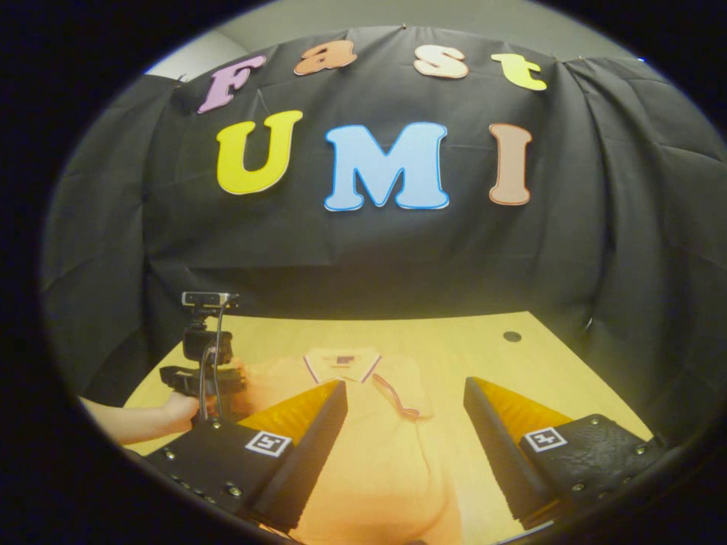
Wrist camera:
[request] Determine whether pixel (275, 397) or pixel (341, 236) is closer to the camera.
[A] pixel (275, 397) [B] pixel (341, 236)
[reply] A
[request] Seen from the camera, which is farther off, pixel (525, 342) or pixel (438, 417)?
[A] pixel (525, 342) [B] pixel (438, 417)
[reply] A
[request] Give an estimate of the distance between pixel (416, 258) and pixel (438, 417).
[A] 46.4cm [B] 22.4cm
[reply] A
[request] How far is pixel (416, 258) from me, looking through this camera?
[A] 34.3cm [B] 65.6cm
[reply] B
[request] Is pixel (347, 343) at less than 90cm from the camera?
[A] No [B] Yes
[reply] B
